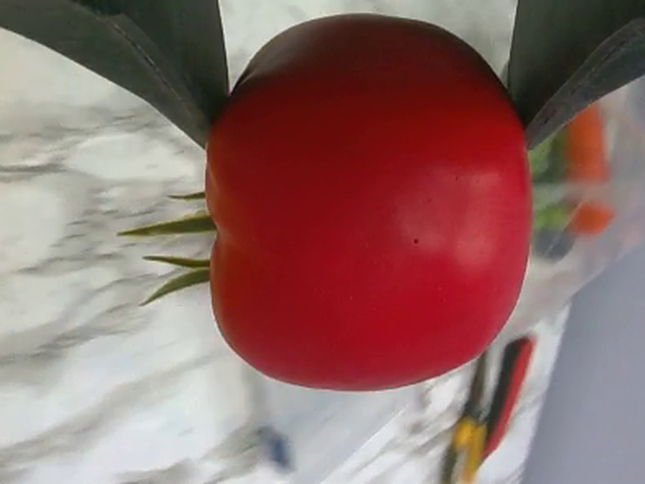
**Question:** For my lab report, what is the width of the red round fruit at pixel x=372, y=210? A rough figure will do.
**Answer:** Approximately 6 cm.

